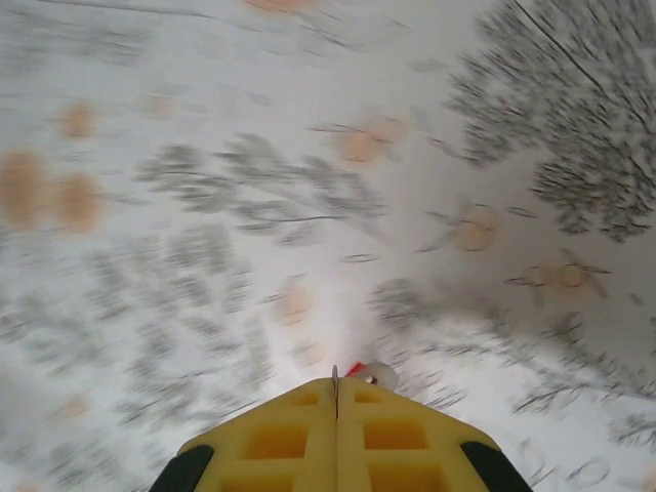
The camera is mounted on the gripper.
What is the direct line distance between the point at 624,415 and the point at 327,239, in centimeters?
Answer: 10.3 centimeters.
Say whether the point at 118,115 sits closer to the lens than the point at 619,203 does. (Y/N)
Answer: N.
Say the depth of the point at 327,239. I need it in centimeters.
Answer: 14.2 centimeters.
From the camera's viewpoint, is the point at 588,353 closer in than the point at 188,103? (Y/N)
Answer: Y.
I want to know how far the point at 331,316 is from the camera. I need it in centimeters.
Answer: 14.3 centimeters.
